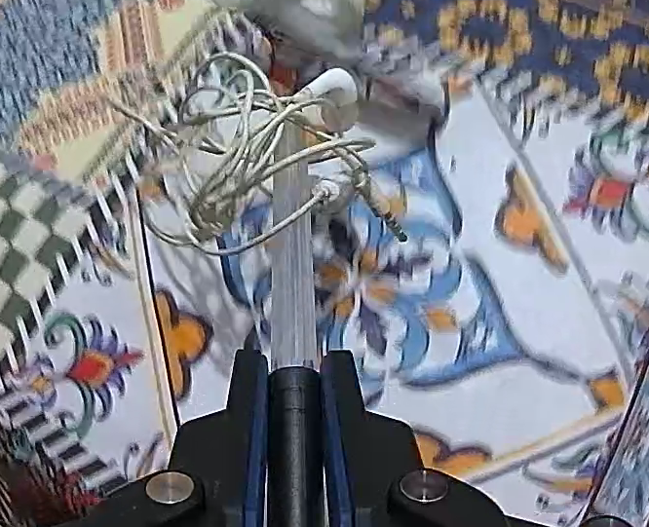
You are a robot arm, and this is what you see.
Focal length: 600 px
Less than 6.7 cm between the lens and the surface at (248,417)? No
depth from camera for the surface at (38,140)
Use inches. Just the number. 10.0
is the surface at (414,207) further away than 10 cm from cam Yes
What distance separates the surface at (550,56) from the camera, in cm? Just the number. 22.9
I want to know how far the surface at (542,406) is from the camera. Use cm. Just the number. 17.6
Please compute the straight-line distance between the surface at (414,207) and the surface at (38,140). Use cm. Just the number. 17.4
